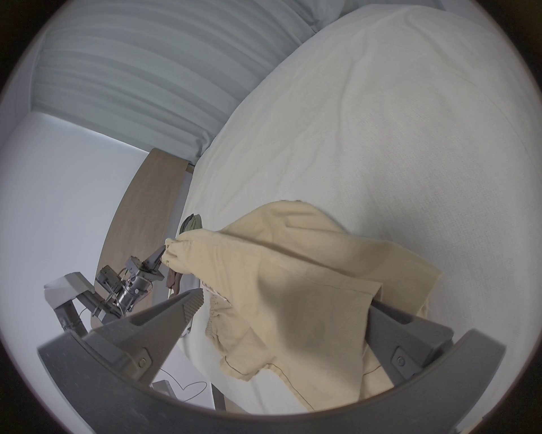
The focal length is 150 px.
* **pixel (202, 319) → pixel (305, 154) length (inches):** 18.5
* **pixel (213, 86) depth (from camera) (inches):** 31.2
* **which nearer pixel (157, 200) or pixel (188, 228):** pixel (188, 228)
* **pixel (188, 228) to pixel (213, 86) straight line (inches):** 39.8
